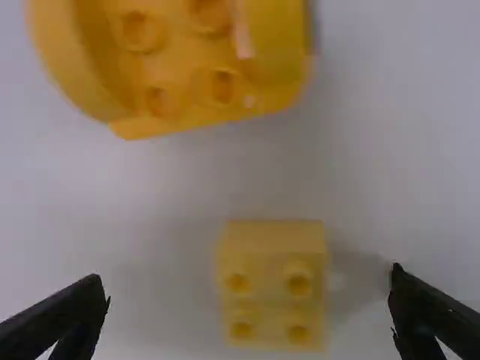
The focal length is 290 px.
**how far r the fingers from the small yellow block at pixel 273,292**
1.4 centimeters

